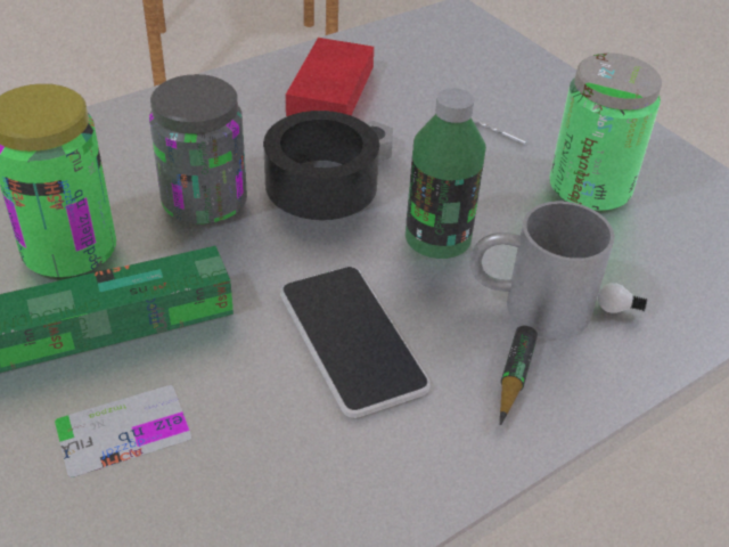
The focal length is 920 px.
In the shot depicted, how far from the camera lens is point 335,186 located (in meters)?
0.814

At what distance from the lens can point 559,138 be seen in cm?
84.9

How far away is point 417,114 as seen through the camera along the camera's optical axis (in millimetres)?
971

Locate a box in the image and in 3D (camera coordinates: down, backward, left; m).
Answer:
(87, 312), at (0.029, -0.688, 0.206)

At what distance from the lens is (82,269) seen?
765 mm

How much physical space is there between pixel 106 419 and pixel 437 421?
0.787ft

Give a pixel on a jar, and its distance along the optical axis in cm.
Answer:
[605,130], 79.8 cm

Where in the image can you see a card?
(121, 431)

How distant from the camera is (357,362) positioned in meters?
0.704

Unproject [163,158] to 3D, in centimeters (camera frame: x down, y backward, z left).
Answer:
(-9.7, -78.3, 17.0)

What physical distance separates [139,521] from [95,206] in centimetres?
26.2

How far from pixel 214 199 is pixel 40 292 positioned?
0.567 feet

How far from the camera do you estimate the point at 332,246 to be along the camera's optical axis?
81.3 cm

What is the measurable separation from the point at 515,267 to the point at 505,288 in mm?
24

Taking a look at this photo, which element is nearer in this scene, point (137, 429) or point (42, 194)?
point (137, 429)

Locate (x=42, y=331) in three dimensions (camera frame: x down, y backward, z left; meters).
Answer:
(0.042, -0.682, 0.236)

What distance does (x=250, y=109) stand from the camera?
0.964 meters

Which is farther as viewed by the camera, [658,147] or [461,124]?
[658,147]

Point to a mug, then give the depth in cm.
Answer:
[547, 277], 70.1 cm

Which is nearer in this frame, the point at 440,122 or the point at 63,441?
the point at 63,441

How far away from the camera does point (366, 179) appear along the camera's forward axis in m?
0.831
